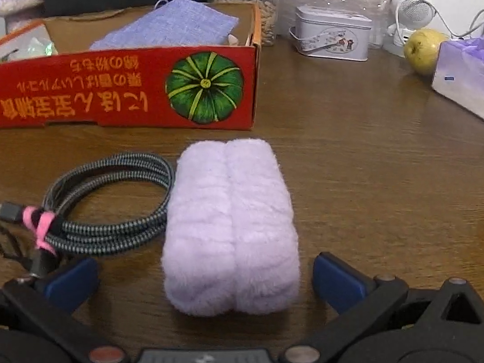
Considering the gripper fingers open to 2cm, is the lilac towel at (231,253) too wide to fit between them? Write 1 for yes and 0 for no. 1
Express, in the camera's frame, the shift needed to bring the purple woven pouch at (181,23) to the location of the lilac towel at (231,253): left/right, up/down, forward/back. Measure in cm. right 3.4, down 18.1 and back 18.4
Please state how far the cardboard box at (206,87) has to travel left/right, up/down and forward/back, in directions relative to the camera, to get to the lilac towel at (231,253). Measure in cm. right 0.9, down 9.5 and back 12.2
